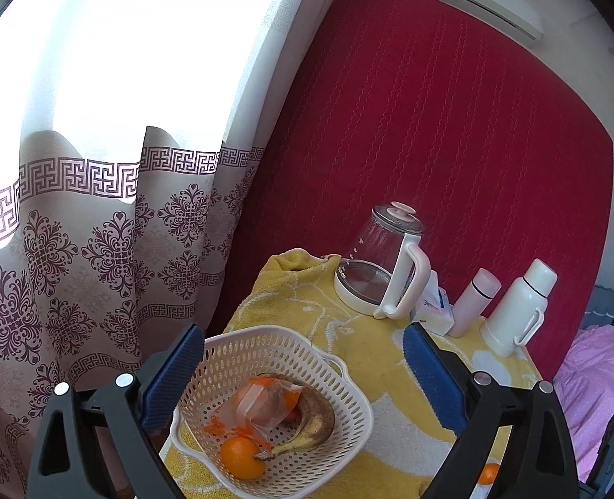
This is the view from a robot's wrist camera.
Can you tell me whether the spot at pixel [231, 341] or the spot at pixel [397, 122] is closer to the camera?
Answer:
spot at pixel [231, 341]
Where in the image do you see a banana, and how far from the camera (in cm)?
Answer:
[315, 424], 19 cm
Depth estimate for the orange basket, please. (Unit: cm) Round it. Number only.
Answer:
No orange basket in this image
